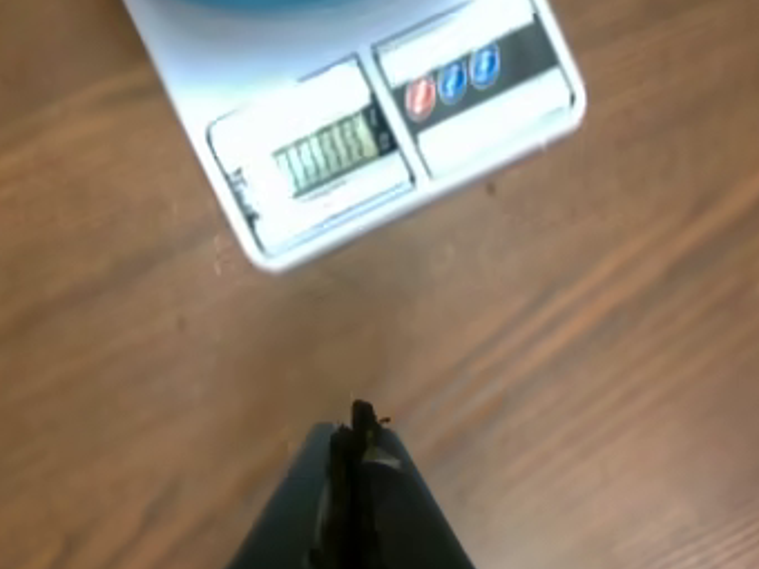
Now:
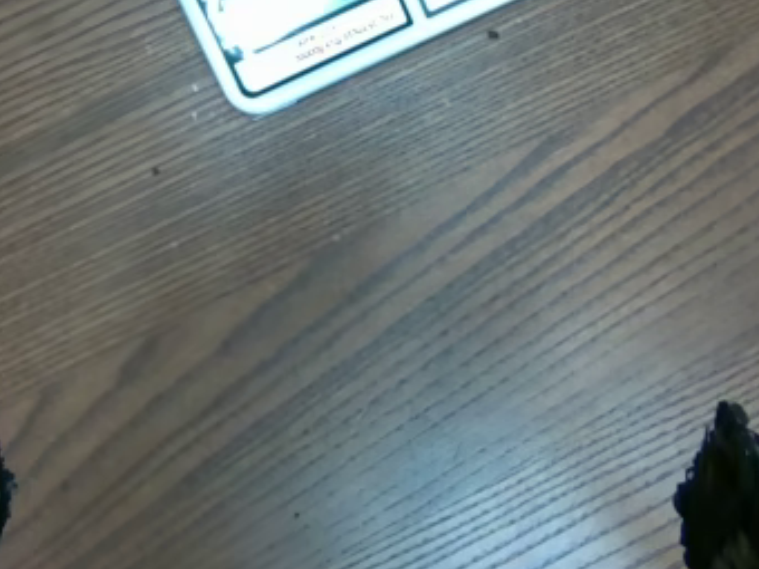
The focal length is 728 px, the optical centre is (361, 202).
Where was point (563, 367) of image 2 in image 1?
[576, 509]
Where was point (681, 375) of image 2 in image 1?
[695, 514]
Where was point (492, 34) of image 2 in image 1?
[491, 189]
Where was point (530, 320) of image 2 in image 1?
[540, 461]
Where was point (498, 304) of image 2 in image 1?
[509, 446]
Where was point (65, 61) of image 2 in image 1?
[98, 221]
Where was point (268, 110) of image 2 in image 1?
[284, 264]
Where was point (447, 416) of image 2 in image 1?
hidden
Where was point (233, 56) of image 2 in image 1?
[251, 214]
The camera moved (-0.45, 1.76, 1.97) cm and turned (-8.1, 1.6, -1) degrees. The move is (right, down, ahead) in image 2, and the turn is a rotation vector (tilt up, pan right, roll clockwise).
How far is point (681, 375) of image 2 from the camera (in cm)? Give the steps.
Match in image 1: (695, 514)
Lens distortion: small
Corrected for the turn = (695, 514) rotated by (8.1, -1.6, 1) degrees = (651, 401)
Disparity in x = 651 - 681 = -30 px
Pixels from centre = 651 - 361 = 290 px
Depth = (focal length * move right - pixels from centre * move ahead) / disparity = (728 * (-0.45) - 290 * 1.97) / (-30) = (-327.6 - 571.3) / (-30) = -898.9 / (-30) = 30.0 cm
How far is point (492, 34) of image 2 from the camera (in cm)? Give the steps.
Match in image 1: (491, 189)
Lens distortion: small
Corrected for the turn = (491, 189) rotated by (8.1, -1.6, 1) degrees = (473, 88)
Disparity in y = 88 - 34 = 54 px
Pixels from centre = 88 - 202 = -114 px
Depth = (focal length * move down - pixels from centre * move ahead) / disparity = (728 * 1.76 - (-114) * 1.97) / 54 = (1281.28 - (-224.58)) / 54 = 1505.86 / 54 = 27.9 cm
